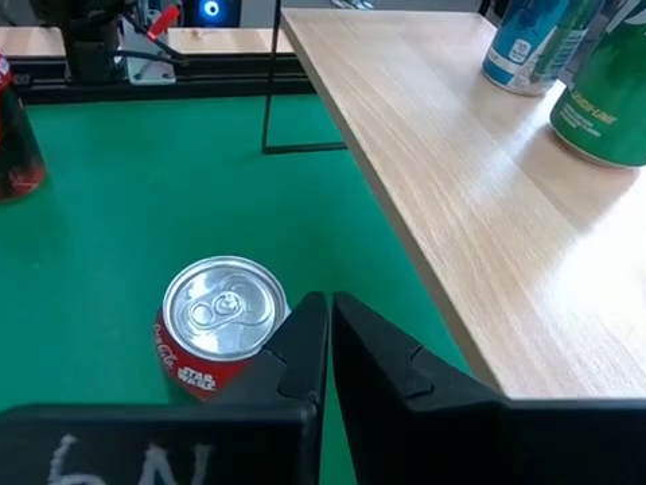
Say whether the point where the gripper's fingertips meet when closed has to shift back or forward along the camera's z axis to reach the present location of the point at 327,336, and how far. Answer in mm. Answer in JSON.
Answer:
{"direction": "back", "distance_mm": 23}

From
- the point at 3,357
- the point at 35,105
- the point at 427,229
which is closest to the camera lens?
the point at 427,229

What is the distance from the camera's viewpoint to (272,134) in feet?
1.578

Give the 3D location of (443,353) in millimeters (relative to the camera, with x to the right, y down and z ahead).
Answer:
(90, 83, 335)

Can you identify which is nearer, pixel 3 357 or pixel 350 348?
pixel 350 348

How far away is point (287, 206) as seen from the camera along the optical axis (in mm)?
410

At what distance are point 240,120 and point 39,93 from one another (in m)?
0.215

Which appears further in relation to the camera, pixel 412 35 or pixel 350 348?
pixel 412 35

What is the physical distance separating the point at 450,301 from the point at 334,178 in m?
0.280

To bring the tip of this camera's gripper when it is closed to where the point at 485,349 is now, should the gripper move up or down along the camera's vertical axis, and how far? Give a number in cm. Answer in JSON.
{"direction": "down", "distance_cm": 2.3}

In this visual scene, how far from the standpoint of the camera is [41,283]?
0.312 metres

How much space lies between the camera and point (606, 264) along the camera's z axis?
21.7cm

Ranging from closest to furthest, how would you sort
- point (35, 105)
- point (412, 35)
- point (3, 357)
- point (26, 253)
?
point (3, 357), point (26, 253), point (412, 35), point (35, 105)

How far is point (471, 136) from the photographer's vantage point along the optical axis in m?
0.274

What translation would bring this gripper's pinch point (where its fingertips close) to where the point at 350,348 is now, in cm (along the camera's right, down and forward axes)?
(0.2, 0.2, -2.6)

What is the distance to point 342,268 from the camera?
0.373m

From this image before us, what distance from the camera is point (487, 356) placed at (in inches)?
6.71

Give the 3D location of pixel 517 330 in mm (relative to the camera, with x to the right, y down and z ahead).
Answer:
(78, 35, 181)

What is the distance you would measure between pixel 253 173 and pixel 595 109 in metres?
0.286

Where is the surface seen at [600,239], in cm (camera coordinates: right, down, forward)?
(14.0, -0.2, 22.9)

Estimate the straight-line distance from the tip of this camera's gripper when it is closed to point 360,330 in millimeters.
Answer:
27

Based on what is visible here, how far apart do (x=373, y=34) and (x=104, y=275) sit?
284mm

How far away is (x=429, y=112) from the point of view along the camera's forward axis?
0.934 ft

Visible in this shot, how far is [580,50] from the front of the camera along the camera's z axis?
293 mm

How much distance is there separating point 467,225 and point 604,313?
0.223 ft

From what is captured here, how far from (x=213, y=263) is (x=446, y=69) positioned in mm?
235

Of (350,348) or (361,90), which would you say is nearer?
(350,348)
